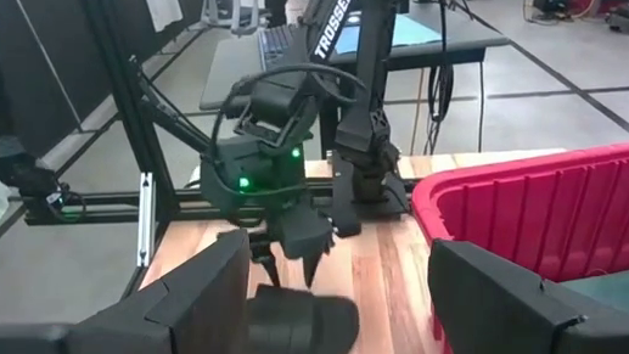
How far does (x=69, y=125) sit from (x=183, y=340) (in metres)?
3.455

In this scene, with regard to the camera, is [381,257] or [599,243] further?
[381,257]

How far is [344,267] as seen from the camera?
59.4 centimetres

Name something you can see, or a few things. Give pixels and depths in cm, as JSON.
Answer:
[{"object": "slide", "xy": [295, 329], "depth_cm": 47.2}]

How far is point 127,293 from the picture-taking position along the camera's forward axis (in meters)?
0.568

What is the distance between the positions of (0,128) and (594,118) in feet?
10.063

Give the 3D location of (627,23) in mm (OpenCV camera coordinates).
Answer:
(2980, -1464, 3850)

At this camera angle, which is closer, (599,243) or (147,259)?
(599,243)

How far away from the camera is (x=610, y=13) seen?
4.011 m

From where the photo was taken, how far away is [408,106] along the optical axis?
287.7 centimetres

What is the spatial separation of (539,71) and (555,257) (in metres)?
3.368

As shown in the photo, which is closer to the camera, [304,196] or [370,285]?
[304,196]

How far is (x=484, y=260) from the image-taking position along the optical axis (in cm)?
8.4

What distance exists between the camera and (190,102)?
10.756 ft

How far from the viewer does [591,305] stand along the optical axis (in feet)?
0.214

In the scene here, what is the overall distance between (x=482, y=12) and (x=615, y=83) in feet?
7.726

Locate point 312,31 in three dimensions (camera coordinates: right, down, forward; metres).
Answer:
(-0.003, -0.166, 0.448)

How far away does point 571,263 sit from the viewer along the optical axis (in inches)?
19.50
